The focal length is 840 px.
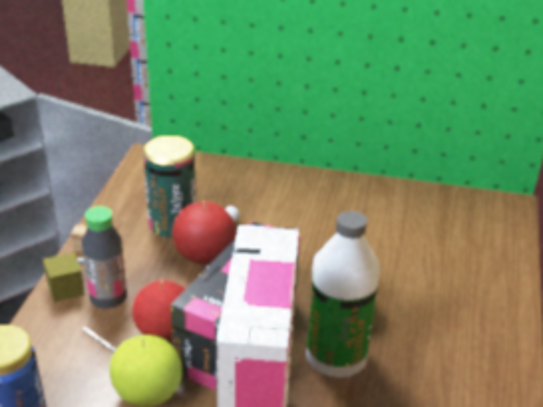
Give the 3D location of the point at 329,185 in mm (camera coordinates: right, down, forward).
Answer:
(83, -24, 1251)

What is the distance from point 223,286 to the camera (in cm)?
88.9

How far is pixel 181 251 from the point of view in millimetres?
1055

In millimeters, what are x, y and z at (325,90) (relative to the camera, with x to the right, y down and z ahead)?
(82, -174, 1350)

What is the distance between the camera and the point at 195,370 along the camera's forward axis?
2.944 feet

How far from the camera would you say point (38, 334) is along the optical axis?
0.963 metres

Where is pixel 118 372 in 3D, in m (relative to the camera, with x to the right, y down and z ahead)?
(-0.157, 0.172, 0.841)

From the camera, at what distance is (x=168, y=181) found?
107.6 centimetres

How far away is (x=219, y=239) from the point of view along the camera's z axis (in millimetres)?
1043

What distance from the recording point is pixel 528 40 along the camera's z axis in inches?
49.05

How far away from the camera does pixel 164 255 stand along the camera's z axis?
1.099 meters

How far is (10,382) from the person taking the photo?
0.788m
